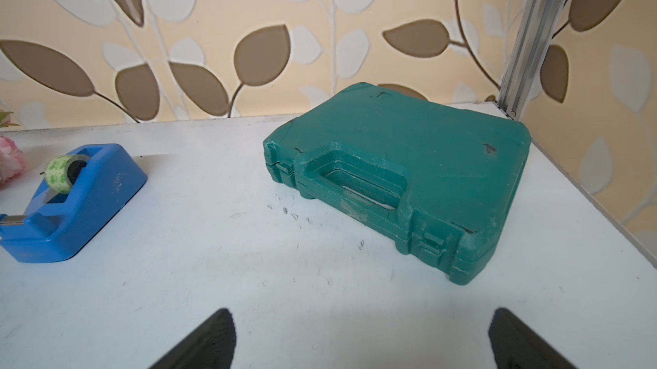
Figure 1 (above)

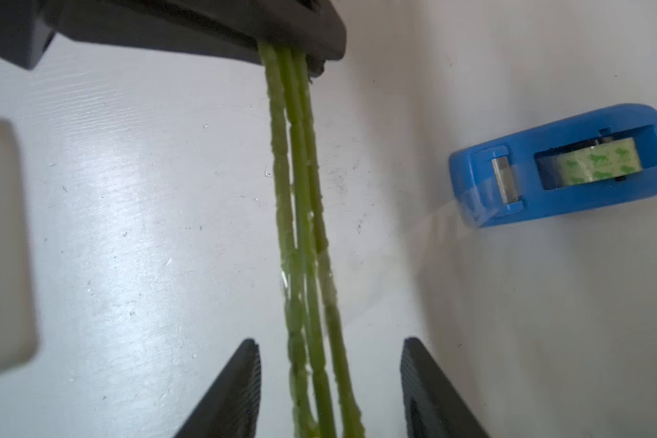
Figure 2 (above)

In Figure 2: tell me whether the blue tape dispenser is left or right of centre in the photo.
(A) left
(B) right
B

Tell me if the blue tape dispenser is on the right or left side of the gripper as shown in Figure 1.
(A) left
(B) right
A

